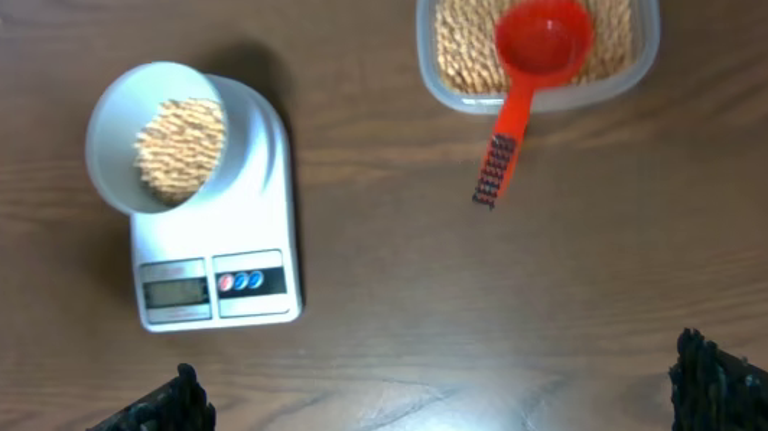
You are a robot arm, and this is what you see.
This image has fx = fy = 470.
What move in the plane perpendicular to the gripper's axis makes the tool tip face the red scoop located at (546, 26) head-on? Give it in cm. Leave out the unit. Use signs: + is right and down.
Answer:
+8.4, -6.4
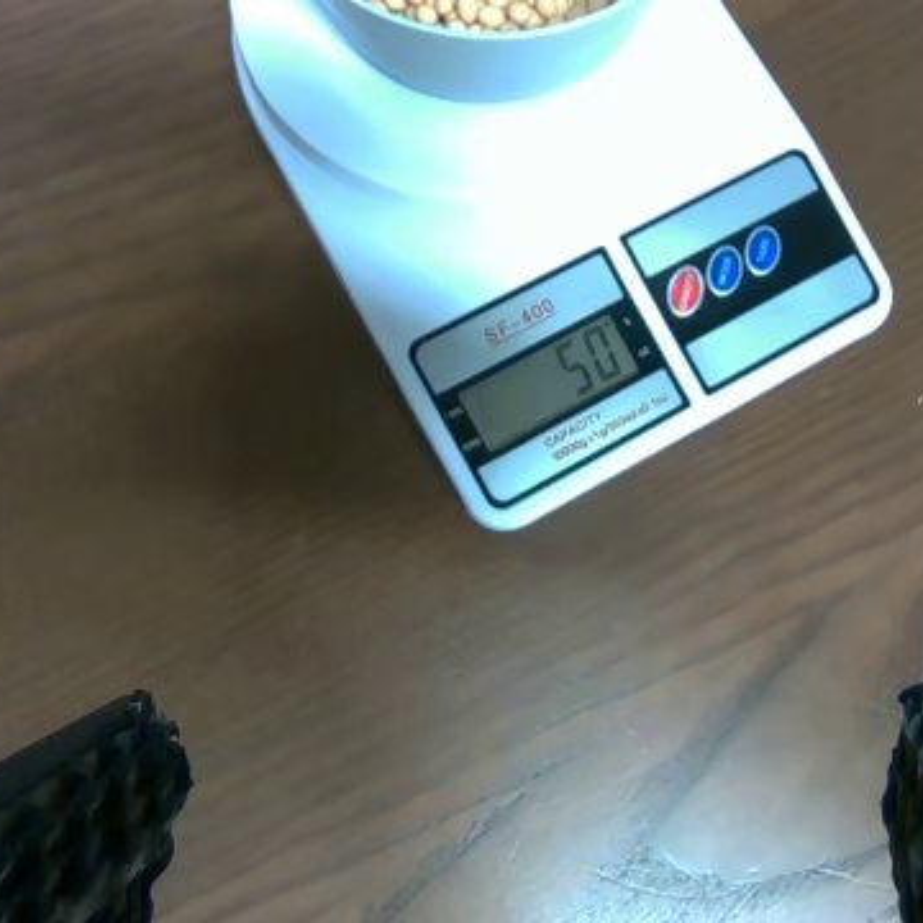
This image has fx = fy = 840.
What move in the plane perpendicular to the gripper's axis makes the tool tip face the bowl located at (460, 65) head-on? Give it in cm. Leave out the unit. Count right and down as positive.
Answer:
-2.0, -7.0
